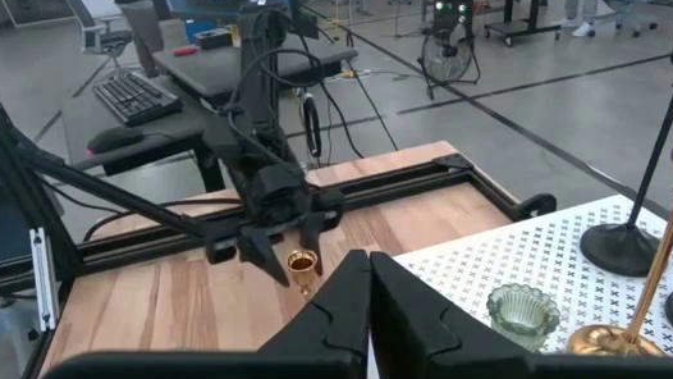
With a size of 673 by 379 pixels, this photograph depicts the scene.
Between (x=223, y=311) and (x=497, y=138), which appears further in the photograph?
(x=497, y=138)

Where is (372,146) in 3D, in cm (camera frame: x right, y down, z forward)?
(25.0, -29.4, 288.5)

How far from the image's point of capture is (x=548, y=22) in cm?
474.1

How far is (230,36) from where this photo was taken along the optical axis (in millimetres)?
1421

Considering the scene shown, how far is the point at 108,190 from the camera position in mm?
638

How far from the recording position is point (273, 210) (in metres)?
0.526

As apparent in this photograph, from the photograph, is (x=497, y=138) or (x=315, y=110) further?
(x=497, y=138)

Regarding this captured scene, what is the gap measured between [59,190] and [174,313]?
0.945 ft

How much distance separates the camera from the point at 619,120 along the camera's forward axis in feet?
9.339

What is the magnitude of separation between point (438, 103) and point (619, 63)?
1774 mm

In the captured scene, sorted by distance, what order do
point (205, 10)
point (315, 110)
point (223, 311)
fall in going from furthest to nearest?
point (315, 110), point (205, 10), point (223, 311)

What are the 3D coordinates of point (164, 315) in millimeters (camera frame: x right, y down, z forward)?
(-249, 182, 594)

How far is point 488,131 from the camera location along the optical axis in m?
2.934

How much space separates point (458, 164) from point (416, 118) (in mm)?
2489

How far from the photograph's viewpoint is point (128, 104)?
3.758 feet

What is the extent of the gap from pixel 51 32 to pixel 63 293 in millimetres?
5857

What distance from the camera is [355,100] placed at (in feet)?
11.997

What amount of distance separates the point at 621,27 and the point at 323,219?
544.1 centimetres

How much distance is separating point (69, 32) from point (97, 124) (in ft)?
17.667

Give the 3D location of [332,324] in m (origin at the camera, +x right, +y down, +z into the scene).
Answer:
(-0.001, 0.021, 0.066)

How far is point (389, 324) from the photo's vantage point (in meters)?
0.078

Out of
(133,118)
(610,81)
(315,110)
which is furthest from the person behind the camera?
(610,81)

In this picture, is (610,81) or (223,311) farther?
(610,81)
